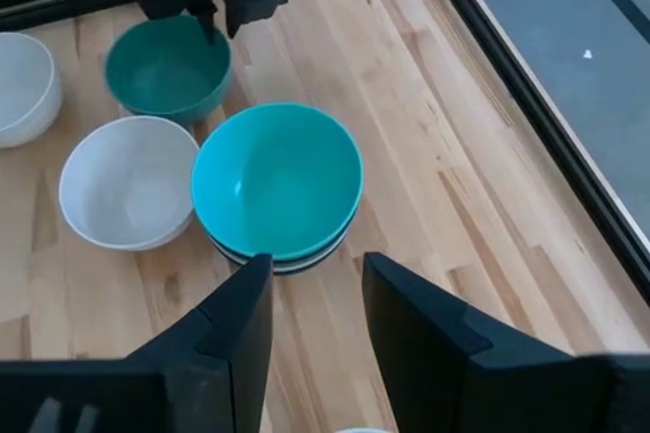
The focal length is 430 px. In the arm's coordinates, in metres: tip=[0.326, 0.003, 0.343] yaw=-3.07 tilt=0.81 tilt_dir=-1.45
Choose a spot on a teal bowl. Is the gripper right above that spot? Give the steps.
Teal bowl: pixel (276, 185)
Where the gripper would land: (312, 370)
Gap right in the image ≈ -0.031 m
Gap up in the image ≈ 0.161 m
Image right, in the arm's axes = (cos(yaw), sin(yaw)) = (cos(-3.07), sin(-3.07)) = (-0.997, -0.072)
Image up, in the arm's axes = (-sin(yaw), cos(yaw)) = (0.072, -0.997)
Move = gap right × image right + gap up × image up = -0.031 × (-0.997, -0.072) + 0.161 × (0.072, -0.997) = (0.042, -0.158) m
New position = tip + move = (0.326, 0.003) + (0.042, -0.158) = (0.368, -0.155) m
Length of the move = √(0.042² + (-0.158)²) = 0.163 m
Lined up (within 0.02 m)? 0.163 ≥ 0.02, so no
